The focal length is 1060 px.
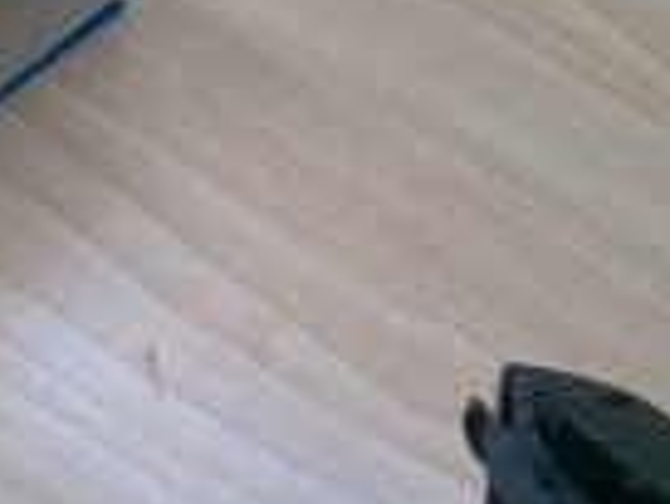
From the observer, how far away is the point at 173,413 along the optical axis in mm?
158

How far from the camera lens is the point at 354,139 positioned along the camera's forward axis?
20.5 centimetres

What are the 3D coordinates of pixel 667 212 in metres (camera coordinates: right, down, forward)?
(0.058, -0.006, 0.214)

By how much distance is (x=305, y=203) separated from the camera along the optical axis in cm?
19.2

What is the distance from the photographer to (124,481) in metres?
0.149

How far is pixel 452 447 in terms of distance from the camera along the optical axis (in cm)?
16.9

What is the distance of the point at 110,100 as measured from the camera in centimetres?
19.5

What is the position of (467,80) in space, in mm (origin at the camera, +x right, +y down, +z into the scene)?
(24, -33, 223)

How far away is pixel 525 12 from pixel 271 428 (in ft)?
0.391

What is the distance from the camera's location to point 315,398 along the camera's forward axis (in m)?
0.167

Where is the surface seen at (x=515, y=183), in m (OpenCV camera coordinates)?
(0.031, -0.012, 0.208)

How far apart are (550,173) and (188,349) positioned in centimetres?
8.1

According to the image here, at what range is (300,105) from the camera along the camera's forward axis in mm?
207

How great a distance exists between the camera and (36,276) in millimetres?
167
